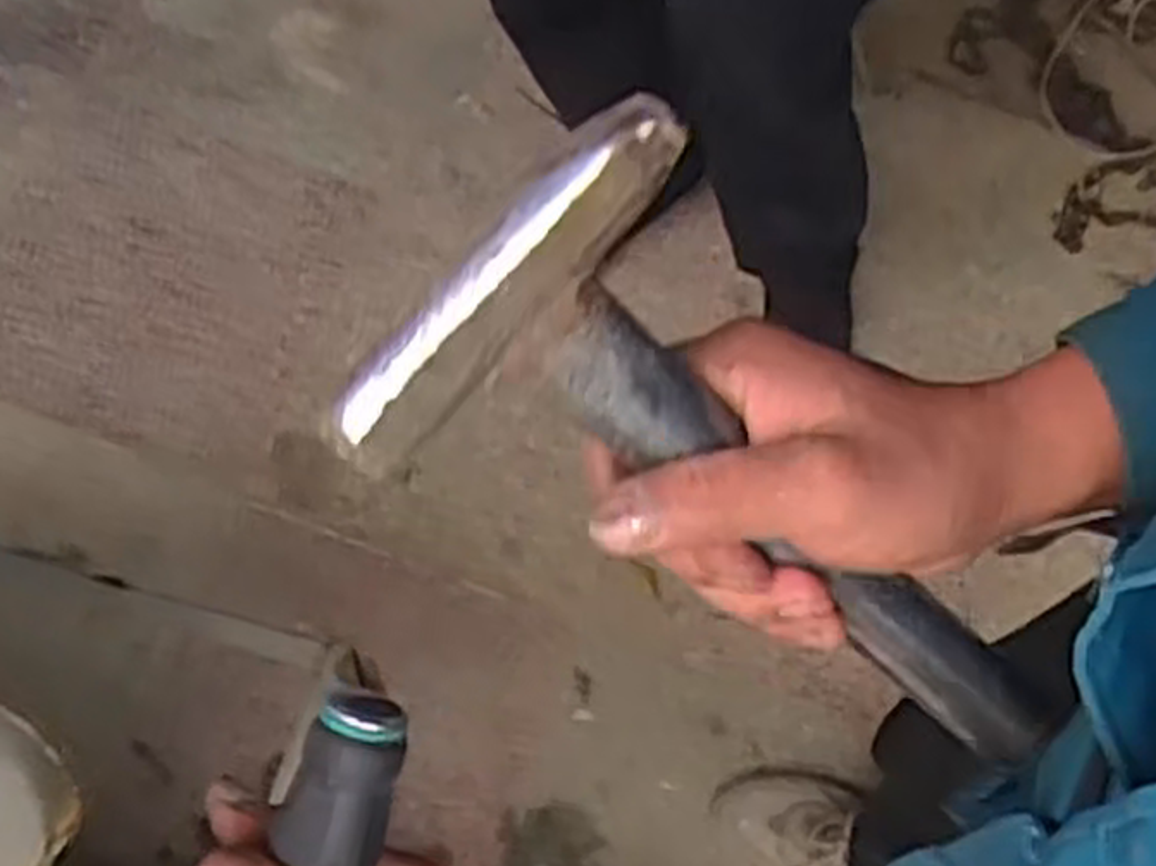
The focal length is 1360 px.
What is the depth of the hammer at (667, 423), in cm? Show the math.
Edges: (602, 114), (1004, 769)
Real span across the view: about 24.0 cm
Span in the image = sqrt((1004 - 602)^2 + (769 - 114)^2) = 769 px
Depth = focal length * real span / span in the image = 1360 * 24.0 / 769 = 42.4 cm
